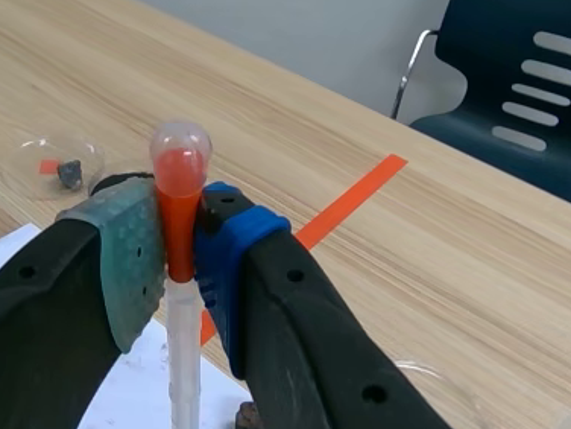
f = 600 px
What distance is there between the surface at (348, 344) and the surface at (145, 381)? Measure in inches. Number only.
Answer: 13.2
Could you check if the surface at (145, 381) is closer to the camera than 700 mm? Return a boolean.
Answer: true
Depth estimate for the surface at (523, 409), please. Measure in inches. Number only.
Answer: 16.6
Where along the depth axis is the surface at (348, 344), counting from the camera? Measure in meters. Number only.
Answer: 0.075
